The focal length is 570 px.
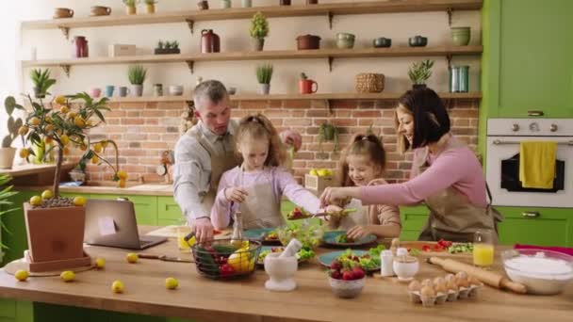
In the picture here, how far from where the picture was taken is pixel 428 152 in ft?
8.47

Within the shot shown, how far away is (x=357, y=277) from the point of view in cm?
166

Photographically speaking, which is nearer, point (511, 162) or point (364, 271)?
point (364, 271)

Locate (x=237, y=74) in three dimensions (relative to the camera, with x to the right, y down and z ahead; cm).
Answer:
(-43, -75, 490)

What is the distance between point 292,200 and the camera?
274cm

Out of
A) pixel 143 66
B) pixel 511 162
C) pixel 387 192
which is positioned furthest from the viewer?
pixel 143 66

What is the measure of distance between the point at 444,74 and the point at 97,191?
9.65 feet

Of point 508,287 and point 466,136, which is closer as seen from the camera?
point 508,287

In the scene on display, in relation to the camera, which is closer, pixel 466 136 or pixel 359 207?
pixel 359 207

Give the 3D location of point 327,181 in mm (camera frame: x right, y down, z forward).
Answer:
(295, 146, 4062)

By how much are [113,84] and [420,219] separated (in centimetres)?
302

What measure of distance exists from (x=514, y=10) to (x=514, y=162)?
1.06 metres

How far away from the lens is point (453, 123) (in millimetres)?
4500

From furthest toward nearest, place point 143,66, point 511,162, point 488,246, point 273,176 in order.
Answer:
1. point 143,66
2. point 511,162
3. point 273,176
4. point 488,246

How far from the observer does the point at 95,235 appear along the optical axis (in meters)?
2.38

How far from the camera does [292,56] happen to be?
15.0 ft

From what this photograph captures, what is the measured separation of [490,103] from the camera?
401cm

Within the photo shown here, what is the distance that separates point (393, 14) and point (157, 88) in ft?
6.84

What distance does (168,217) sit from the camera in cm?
448

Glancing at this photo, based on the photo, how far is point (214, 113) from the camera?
277 centimetres

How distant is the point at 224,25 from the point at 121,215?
9.72ft

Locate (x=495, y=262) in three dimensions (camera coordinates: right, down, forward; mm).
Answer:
(756, 367, 2047)

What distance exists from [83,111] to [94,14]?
129 inches
